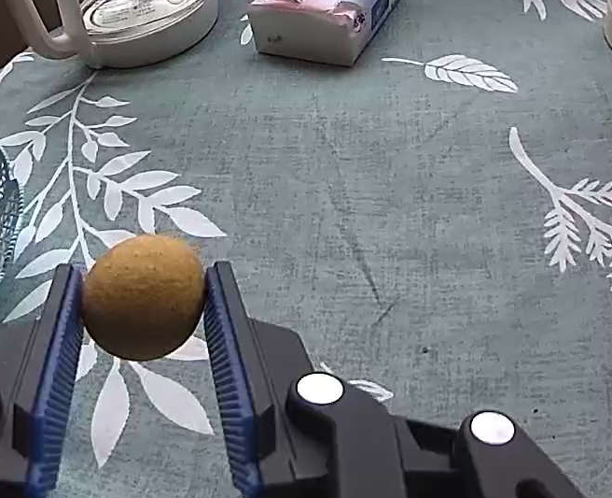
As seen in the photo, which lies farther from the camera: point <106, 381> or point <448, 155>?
point <448, 155>

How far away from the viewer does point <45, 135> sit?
0.411 metres

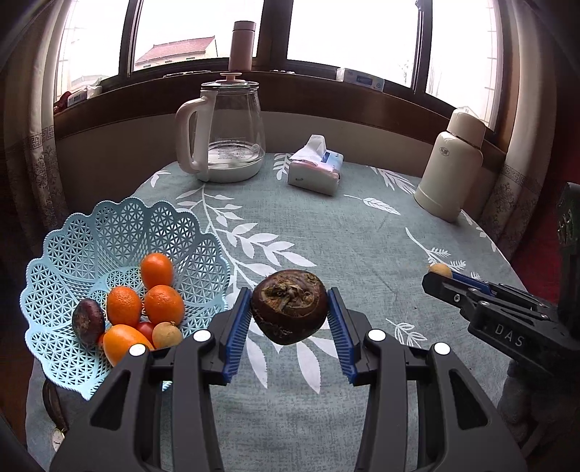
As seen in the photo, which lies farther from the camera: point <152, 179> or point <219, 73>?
point <219, 73>

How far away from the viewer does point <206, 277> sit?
0.199 metres

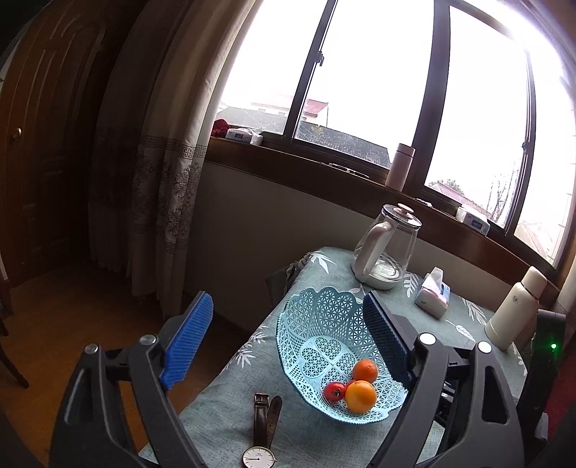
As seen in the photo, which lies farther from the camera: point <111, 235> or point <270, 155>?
point <111, 235>

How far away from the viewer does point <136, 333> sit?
0.846 metres

